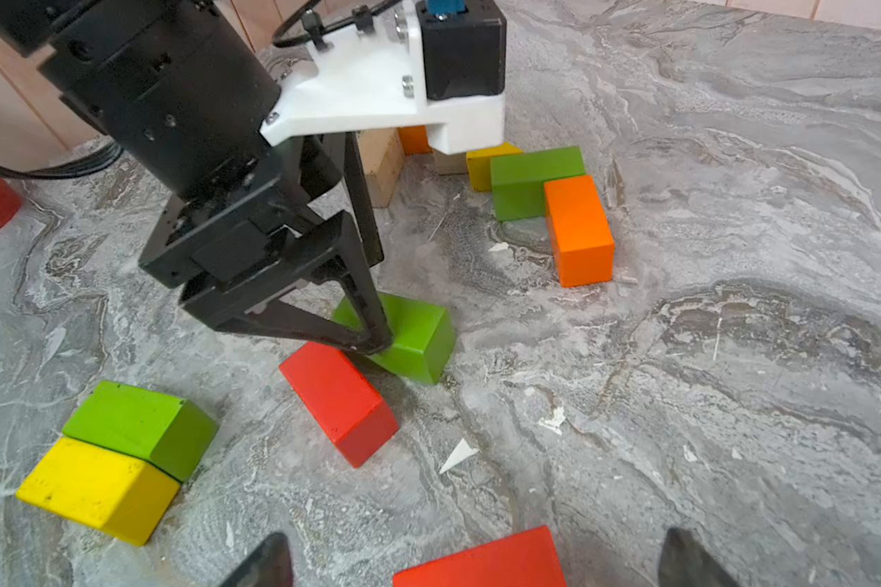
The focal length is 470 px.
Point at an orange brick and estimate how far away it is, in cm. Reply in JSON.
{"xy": [578, 223], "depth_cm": 26.7}
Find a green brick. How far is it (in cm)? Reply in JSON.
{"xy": [154, 426], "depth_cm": 22.7}
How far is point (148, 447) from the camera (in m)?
0.22
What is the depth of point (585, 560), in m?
0.19
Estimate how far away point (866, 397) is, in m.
0.21
